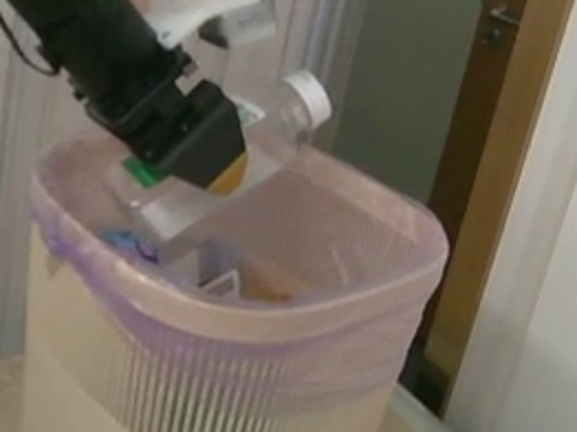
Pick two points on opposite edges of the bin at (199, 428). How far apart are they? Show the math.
Actual span ≈ 23.6 cm
Edges: (25, 387), (384, 405)
Apparent span = √((384 - 25)² + (405 - 387)²) = 359 px
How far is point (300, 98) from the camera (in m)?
0.590
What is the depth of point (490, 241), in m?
0.933
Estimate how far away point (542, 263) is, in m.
0.879
